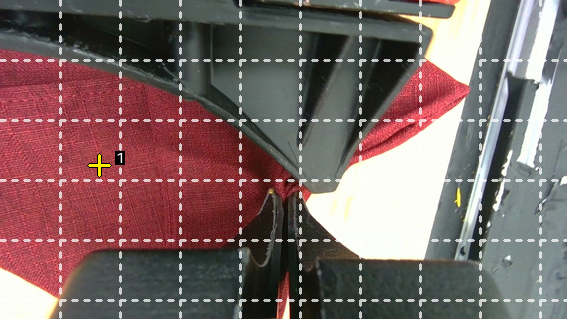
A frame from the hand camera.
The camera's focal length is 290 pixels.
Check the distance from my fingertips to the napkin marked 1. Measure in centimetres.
Approximately 9.3 centimetres.

